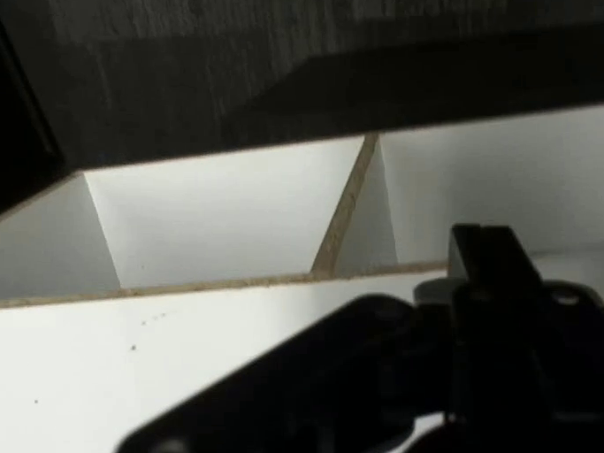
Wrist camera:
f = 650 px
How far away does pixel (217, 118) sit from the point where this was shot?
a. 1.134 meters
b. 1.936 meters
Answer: a
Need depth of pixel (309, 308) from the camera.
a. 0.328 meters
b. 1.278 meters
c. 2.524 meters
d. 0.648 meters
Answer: a
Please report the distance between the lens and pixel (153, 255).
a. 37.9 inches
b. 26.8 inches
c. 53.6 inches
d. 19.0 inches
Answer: b
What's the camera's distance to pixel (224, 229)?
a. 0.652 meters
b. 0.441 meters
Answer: a
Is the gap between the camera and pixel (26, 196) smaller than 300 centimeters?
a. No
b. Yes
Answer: b
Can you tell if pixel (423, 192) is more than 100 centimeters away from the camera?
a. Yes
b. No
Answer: b
